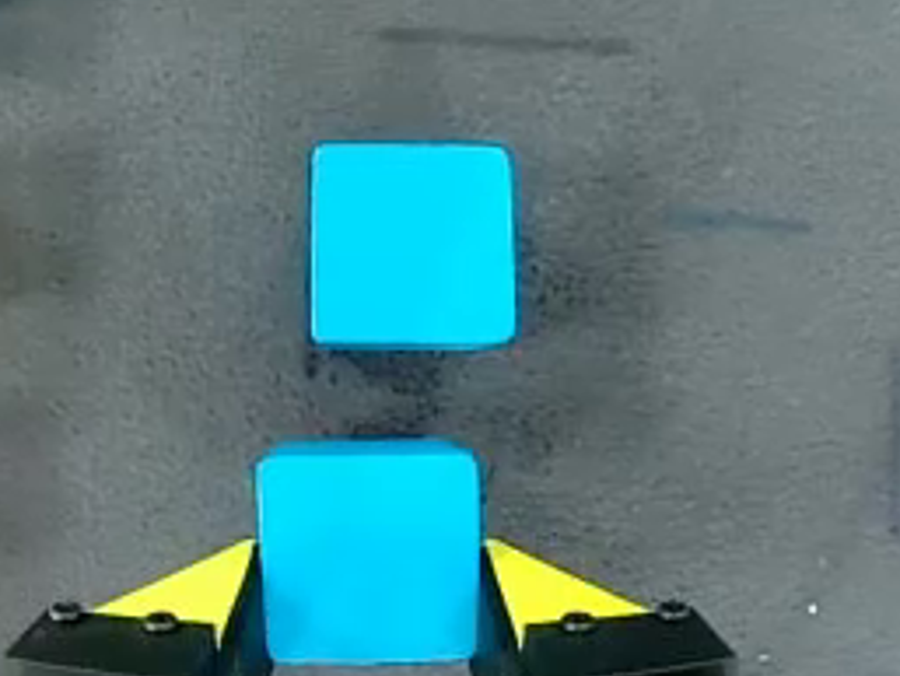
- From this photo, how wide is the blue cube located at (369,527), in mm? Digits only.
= 28
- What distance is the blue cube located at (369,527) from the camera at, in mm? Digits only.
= 91
